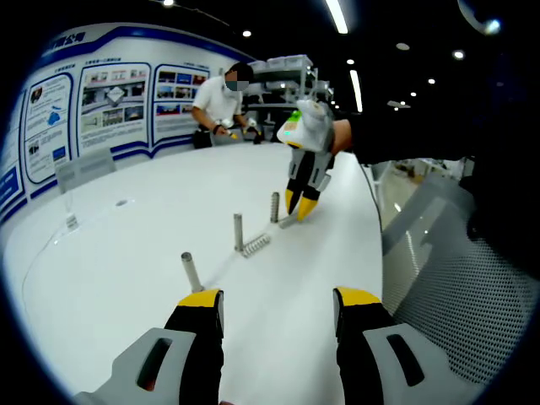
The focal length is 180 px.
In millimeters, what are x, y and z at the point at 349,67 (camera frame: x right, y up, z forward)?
(1890, 3515, 3196)

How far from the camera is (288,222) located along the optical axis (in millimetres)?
324

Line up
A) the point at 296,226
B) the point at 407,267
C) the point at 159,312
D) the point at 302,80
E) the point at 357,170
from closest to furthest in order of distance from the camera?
the point at 159,312, the point at 407,267, the point at 296,226, the point at 357,170, the point at 302,80

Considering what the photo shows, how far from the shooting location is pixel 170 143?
77.02 inches

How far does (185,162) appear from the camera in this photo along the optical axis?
2.620ft

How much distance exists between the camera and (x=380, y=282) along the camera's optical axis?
0.201 metres

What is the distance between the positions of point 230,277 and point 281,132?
0.710 feet

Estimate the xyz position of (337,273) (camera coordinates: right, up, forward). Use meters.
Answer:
(0.085, -0.090, 0.220)

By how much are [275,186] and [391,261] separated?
0.361 meters

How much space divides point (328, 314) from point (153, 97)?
2.458 meters

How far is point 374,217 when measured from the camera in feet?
1.232

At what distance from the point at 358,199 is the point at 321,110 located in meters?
0.320

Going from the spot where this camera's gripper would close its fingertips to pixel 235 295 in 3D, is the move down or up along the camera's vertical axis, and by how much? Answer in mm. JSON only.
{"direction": "down", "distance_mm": 42}

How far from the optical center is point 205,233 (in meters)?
0.287

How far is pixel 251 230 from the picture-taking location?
0.304 meters

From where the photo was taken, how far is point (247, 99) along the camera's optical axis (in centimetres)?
213.3

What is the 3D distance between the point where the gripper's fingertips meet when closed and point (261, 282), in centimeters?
9.6

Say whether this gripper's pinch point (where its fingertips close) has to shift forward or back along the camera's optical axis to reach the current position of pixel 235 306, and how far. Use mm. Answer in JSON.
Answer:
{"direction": "forward", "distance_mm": 53}

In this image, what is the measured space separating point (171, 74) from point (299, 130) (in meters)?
2.442

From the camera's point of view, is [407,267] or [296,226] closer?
[407,267]

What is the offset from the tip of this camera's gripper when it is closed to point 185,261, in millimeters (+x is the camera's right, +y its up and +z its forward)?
(-89, 7, 34)

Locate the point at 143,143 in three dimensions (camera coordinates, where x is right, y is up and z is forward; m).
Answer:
(-1.568, 0.758, 1.620)

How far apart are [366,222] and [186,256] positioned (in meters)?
0.347

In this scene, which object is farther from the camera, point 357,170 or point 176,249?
point 357,170

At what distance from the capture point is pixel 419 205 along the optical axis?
241 millimetres

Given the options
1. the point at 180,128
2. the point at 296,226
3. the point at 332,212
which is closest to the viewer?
the point at 296,226

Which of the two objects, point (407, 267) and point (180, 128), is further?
point (180, 128)
